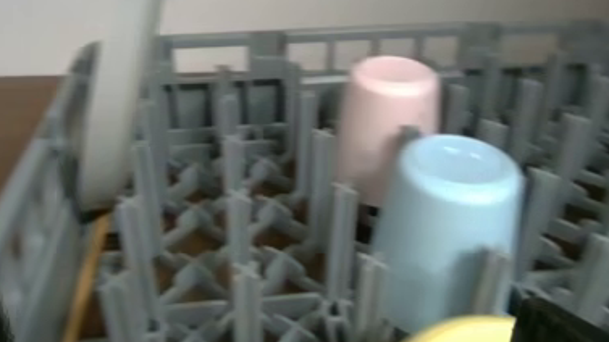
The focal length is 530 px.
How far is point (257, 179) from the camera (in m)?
0.406
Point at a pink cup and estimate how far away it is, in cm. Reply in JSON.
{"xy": [390, 99], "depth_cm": 32.4}
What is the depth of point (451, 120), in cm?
39.1
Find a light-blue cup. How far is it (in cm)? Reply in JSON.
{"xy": [451, 208], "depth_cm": 23.1}
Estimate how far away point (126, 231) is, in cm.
25.4
